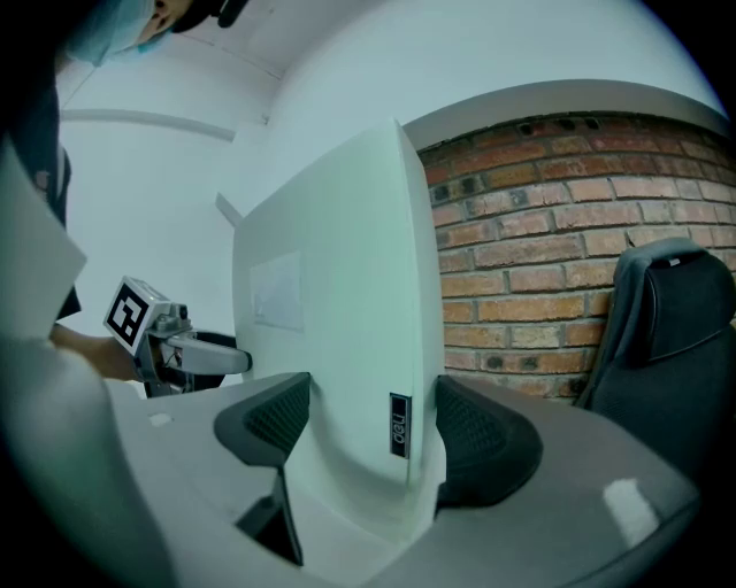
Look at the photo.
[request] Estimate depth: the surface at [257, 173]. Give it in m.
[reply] 0.653
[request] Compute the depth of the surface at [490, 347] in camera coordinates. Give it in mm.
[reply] 327
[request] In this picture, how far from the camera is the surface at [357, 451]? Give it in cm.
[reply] 7.7
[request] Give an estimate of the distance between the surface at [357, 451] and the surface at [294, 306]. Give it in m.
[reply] 0.094
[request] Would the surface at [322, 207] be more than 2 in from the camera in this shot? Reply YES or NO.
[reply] YES.
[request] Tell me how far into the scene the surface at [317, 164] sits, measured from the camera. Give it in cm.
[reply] 9.7
